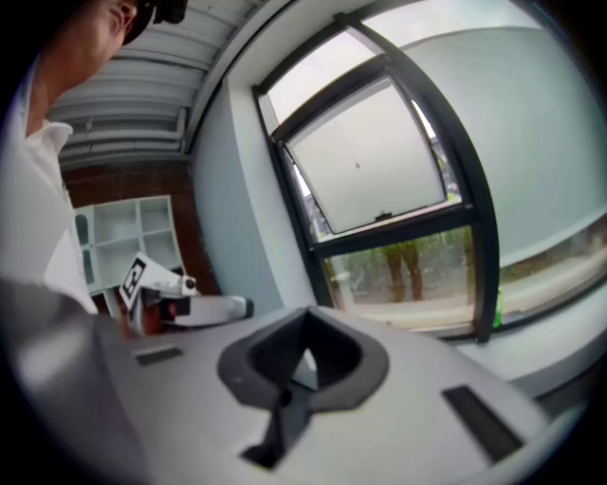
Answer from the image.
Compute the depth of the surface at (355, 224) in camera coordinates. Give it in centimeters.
101.0 cm
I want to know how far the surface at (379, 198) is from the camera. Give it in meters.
0.843 m
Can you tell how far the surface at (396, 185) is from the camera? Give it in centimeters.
75.1 cm
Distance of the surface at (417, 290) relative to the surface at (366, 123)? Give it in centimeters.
105.0 cm
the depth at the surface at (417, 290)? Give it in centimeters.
73.4 cm
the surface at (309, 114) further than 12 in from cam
Yes
